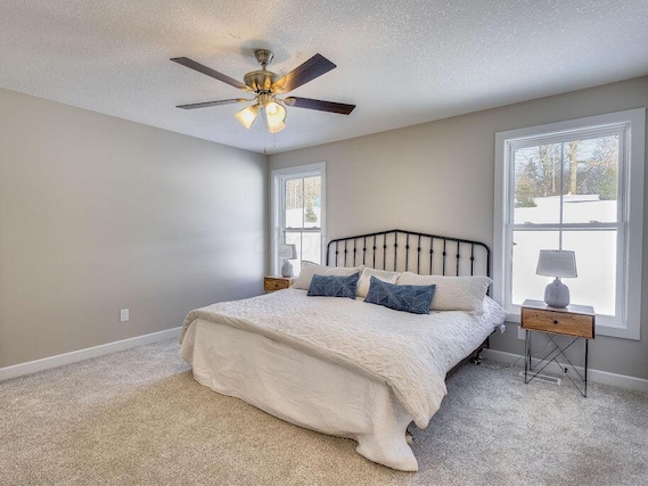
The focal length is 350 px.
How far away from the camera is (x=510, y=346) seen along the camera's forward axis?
3429 mm

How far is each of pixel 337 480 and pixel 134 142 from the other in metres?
3.85

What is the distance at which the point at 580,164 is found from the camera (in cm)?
313

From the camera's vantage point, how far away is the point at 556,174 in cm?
324

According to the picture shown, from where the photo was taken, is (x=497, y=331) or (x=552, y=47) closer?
(x=552, y=47)

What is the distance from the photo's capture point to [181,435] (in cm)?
222

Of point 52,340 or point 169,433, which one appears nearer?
point 169,433

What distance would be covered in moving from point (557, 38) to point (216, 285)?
172 inches

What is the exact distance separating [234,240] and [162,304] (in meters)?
1.30

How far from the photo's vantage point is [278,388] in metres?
2.43

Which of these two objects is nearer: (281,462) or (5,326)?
(281,462)

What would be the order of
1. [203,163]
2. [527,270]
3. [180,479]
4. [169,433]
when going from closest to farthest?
[180,479], [169,433], [527,270], [203,163]

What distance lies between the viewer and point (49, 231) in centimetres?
331

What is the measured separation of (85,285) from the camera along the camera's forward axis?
3563 mm

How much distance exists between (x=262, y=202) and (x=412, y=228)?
2.46 metres

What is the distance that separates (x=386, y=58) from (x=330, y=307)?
2.02m

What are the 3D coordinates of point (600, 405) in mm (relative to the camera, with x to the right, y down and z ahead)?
(2057, 1210, 2595)

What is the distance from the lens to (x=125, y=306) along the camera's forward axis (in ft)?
12.7

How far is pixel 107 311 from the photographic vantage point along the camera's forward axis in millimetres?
3731

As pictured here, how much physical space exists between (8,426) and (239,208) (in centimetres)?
337

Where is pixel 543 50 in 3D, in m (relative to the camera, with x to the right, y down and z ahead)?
(1.50, -1.32, 2.39)

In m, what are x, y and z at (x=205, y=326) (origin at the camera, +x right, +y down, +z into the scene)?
(-1.02, 0.71, 2.99)

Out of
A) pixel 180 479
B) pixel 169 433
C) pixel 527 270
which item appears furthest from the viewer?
pixel 527 270
